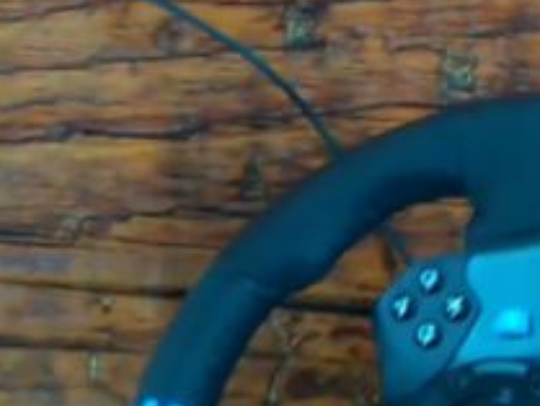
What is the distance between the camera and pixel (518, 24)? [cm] About 54.6 centimeters from the camera.
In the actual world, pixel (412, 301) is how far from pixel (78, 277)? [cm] Best guess: 18.6 centimeters.
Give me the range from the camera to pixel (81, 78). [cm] Looks like 54.6 centimeters.
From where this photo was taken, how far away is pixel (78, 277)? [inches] Depth: 21.7 inches.
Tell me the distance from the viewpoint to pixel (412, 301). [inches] Roughly 17.0 inches.
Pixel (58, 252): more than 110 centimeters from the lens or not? no
